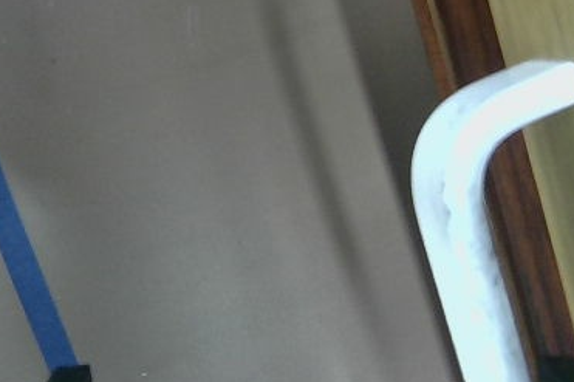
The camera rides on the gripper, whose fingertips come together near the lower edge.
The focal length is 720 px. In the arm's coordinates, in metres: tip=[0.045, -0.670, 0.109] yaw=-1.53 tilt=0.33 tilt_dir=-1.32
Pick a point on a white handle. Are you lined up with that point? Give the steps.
White handle: pixel (464, 243)
Going straight down, the gripper lands at: (193, 264)
Gap right in the image ≈ 0.023 m
Gap up in the image ≈ 0.033 m
Image right, in the arm's axes = (cos(yaw), sin(yaw)) = (cos(-1.53), sin(-1.53)) = (0.041, -0.999)
Image up, in the arm's axes = (-sin(yaw), cos(yaw)) = (0.999, 0.041)
Move = gap right × image right + gap up × image up = 0.023 × (0.041, -0.999) + 0.033 × (0.999, 0.041) = (0.034, -0.022) m
New position = tip + move = (0.045, -0.670) + (0.034, -0.022) = (0.079, -0.692) m
Distance to move = √(0.034² + (-0.022)²) = 0.040 m
Lined up (within 0.02 m)? 0.040 ≥ 0.02, so no
